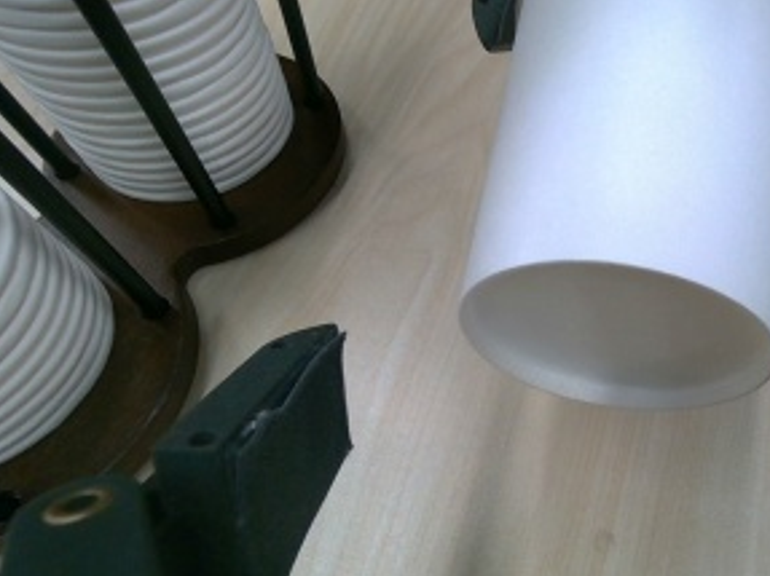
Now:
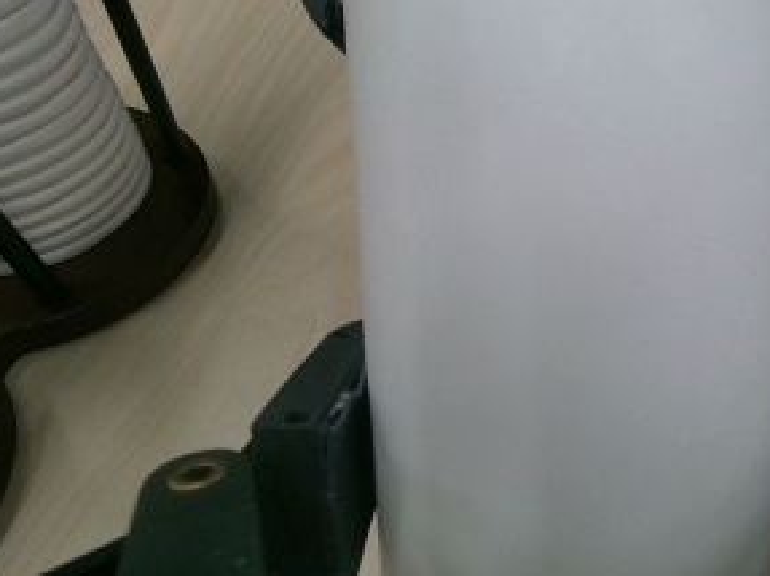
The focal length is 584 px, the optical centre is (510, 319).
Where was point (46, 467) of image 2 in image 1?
[222, 359]
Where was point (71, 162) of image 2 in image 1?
[239, 106]
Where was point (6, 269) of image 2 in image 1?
[190, 195]
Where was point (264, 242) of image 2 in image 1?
[386, 180]
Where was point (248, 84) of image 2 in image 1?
[370, 30]
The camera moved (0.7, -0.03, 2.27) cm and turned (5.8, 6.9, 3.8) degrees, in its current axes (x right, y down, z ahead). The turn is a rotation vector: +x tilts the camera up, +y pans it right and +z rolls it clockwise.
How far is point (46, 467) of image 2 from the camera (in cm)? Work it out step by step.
In image 1: (222, 359)
Lens distortion: small
With the camera's turn undone = (222, 359) rotated by (-5.8, -6.9, -3.8) degrees = (129, 447)
Shift in x = 129 - 46 = 83 px
Pixels from centre = 129 - 510 = -381 px
Depth = (focal length * move right - pixels from centre * move ahead) / shift = (584 * 0.7 - (-381) * 2.27) / 83 = (408.8 - (-864.87)) / 83 = 1273.67 / 83 = 15.3 cm
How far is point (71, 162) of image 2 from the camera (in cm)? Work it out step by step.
In image 1: (239, 106)
Lens distortion: small
With the camera's turn undone = (239, 106) rotated by (-5.8, -6.9, -3.8) degrees = (146, 180)
Shift in x = 146 - 71 = 75 px
Pixels from centre = 146 - 510 = -364 px
Depth = (focal length * move right - pixels from centre * move ahead) / shift = (584 * 0.7 - (-364) * 2.27) / 75 = (408.8 - (-826.28)) / 75 = 1235.08 / 75 = 16.5 cm
